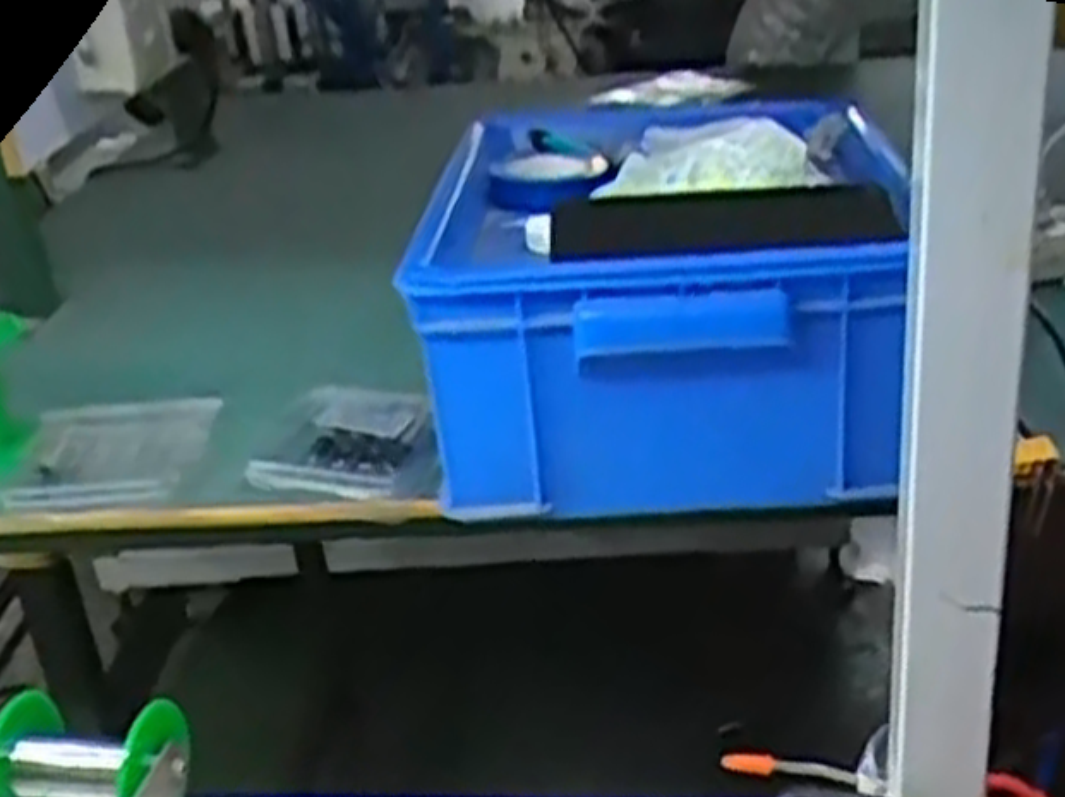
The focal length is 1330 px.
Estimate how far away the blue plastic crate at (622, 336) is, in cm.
74.4
